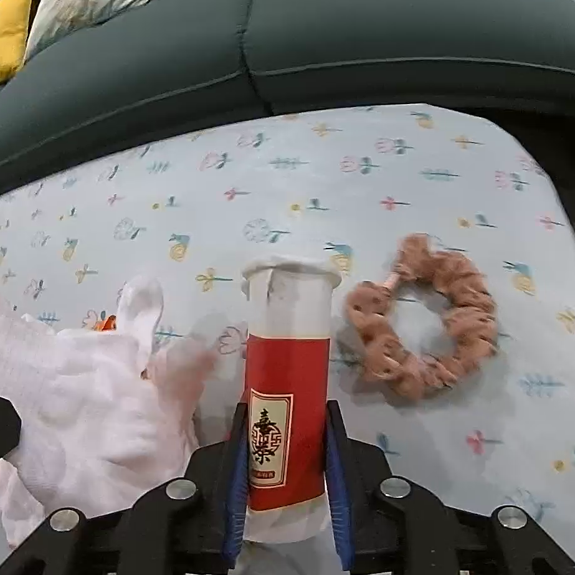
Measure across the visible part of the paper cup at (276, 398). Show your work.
Physical size ~ 2.2 cm
Edges: (245, 399), (326, 398)
Apparent size = sqrt((326 - 245)**2 + (399 - 398)**2) = 81 px
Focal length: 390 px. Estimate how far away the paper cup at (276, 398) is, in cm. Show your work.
Depth = focal length * physical size / apparent size = 390 * 2.2 / 81 = 10.6 cm
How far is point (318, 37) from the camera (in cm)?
47.5
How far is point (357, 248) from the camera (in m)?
0.201
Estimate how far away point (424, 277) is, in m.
0.180
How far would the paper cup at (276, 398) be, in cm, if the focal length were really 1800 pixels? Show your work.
Depth = focal length * physical size / apparent size = 1800 * 2.2 / 81 = 48.9 cm
